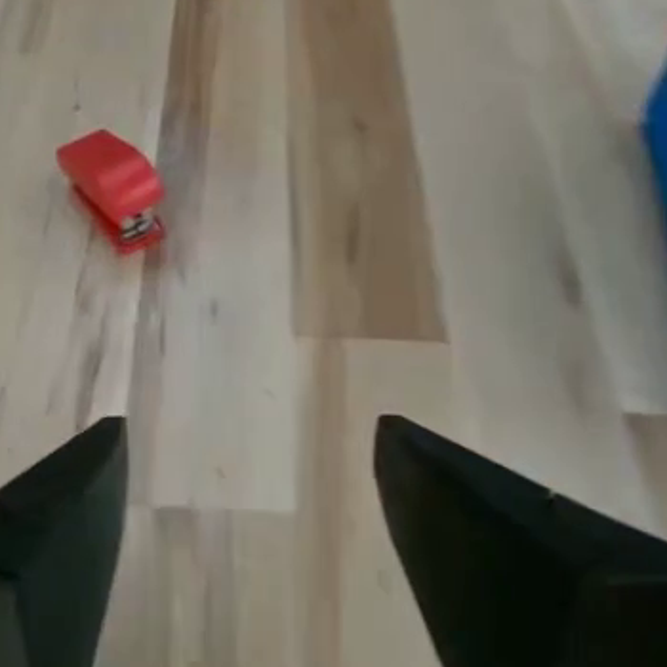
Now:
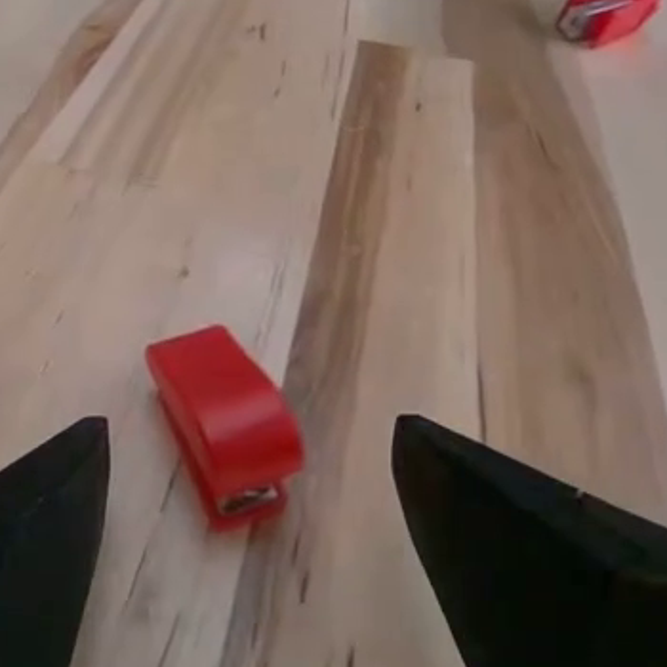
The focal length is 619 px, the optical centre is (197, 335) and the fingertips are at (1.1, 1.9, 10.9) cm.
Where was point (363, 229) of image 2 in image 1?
[202, 58]
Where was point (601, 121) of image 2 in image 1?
out of view
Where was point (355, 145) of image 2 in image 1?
out of view
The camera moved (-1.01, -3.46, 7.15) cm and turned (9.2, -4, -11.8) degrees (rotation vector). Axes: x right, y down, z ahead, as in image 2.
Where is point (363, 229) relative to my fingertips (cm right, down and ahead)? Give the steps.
Match in image 1: (202, 58)
Lens distortion: small
Without the rotation = (202, 58) rotated by (-9.2, 4, 11.8) degrees = (288, 179)
Parallax in x = 288 - 363 = -75 px
Pixels from centre = 288 - 197 = 91 px
Depth = (focal length * move right - pixels from centre * move ahead) / parallax = (619 * (-1.01) - 91 * 7.15) / (-75) = (-625.19 - 650.65) / (-75) = -1275.84 / (-75) = 17.0 cm
Right of the camera = (x - centre x) * depth / focal length = (363 - 197) * 17.0 / 619 = 4.6 cm
Down from the camera = (y - centre y) * depth / focal length = (229 - 335) * 17.0 / 619 = -2.9 cm
Offset = (right, down, depth) - fingertips = (4.6, -2.9, 17.0) - (1.1, 1.9, 10.9) = (3.5, -4.8, 6.1) cm
Would the fingertips close on that exact spot? no
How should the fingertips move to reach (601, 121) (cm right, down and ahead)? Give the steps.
Match in image 1: out of view, so can't triangulate
Estimated depth ~ 22.2 cm
Right of the camera ~ 14.7 cm
Down from the camera ~ -7.8 cm
Offset = (right, down, depth) - fingertips = (14.7, -7.8, 22.2) - (1.1, 1.9, 10.9) = (13.6, -9.7, 11.3) cm
Would the fingertips close on that exact spot? no
